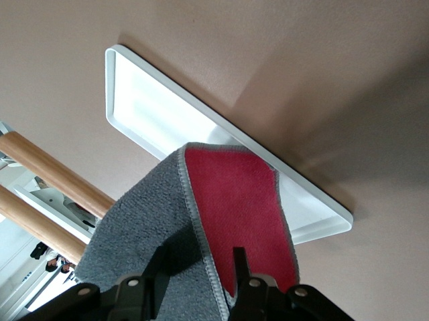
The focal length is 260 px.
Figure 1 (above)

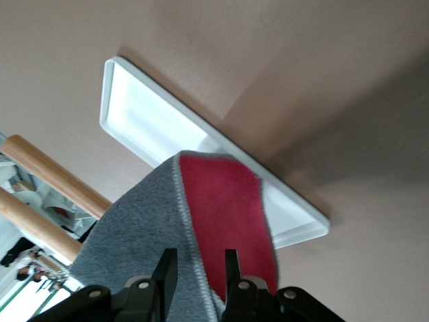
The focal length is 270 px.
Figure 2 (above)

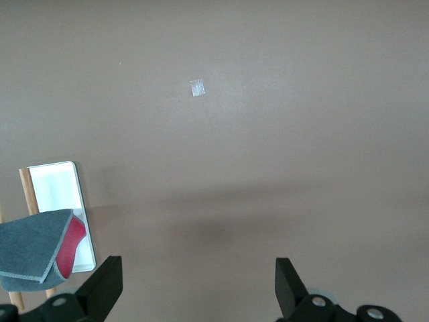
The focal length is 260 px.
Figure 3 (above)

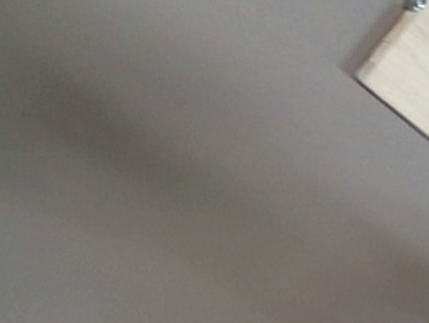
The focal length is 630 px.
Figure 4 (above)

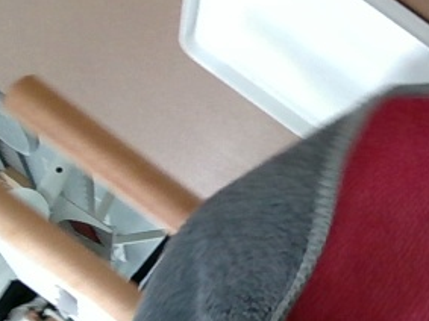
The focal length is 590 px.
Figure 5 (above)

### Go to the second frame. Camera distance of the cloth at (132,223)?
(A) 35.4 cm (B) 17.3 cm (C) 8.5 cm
B

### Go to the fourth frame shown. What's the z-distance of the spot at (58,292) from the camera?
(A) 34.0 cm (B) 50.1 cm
B

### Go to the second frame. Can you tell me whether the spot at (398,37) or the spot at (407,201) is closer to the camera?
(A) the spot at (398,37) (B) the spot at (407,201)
A

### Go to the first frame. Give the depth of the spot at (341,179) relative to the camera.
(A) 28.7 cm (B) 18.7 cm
B

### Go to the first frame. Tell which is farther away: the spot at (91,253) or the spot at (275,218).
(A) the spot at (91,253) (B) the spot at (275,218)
B

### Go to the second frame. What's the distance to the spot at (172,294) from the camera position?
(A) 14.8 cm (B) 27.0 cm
A

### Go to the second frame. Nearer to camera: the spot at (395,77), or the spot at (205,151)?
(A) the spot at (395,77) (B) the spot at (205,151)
A

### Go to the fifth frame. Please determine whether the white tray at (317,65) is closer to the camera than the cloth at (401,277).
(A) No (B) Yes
A

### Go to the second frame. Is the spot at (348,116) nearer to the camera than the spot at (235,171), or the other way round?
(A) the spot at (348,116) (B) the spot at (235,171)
A

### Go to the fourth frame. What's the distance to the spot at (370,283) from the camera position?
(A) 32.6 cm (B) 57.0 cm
B

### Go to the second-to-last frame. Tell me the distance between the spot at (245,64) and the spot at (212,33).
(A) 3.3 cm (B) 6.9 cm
A

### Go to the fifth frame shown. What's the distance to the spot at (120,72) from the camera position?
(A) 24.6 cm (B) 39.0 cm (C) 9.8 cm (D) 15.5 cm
B

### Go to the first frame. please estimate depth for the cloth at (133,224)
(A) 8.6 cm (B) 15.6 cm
B

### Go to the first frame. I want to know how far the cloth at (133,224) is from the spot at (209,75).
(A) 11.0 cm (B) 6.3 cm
A

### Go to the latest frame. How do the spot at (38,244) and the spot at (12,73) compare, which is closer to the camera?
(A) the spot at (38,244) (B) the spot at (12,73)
A

